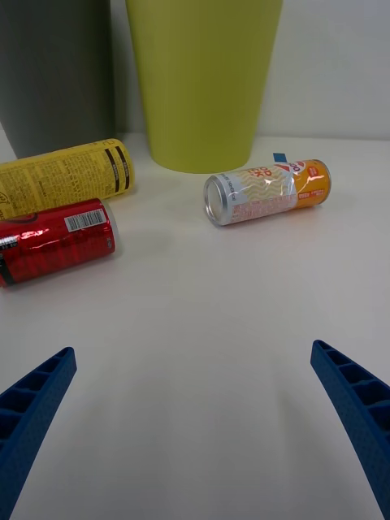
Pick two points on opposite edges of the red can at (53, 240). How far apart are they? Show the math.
True size ≈ 5.0 cm
Endpoints: (46, 211), (61, 269)
Apparent size = √((61 - 46)² + (269 - 211)²) = 60 px
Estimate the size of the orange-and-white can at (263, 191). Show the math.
True size ≈ 13.9 cm
Endpoints: (205, 203), (330, 178)
Apparent size = √((330 - 205)² + (203 - 178)²) = 127 px
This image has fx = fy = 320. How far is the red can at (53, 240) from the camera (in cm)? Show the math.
Depth = focal length × true size / apparent size = 320 × 5.0 / 60 = 26.7 cm
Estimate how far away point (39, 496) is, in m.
0.155
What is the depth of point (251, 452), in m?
0.172
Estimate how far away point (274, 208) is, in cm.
33.6
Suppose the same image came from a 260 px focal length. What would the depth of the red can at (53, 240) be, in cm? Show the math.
Depth = focal length × true size / apparent size = 260 × 5.0 / 60 = 21.7 cm
